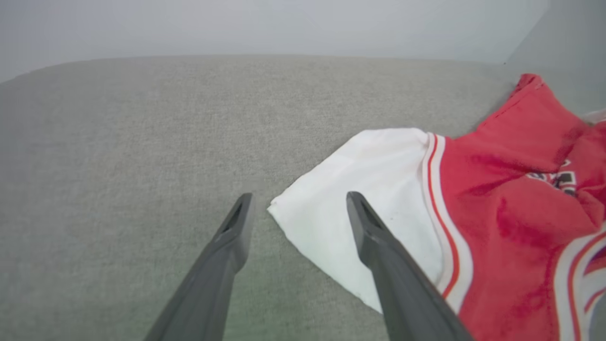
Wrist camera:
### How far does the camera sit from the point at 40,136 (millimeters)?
approximately 201 mm

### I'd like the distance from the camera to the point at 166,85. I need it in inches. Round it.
approximately 10 in

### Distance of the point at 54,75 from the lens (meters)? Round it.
approximately 0.26 m

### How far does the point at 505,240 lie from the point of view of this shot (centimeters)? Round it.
approximately 16 cm

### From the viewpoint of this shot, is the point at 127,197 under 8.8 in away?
yes

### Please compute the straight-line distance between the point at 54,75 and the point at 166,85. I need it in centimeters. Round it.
approximately 15 cm

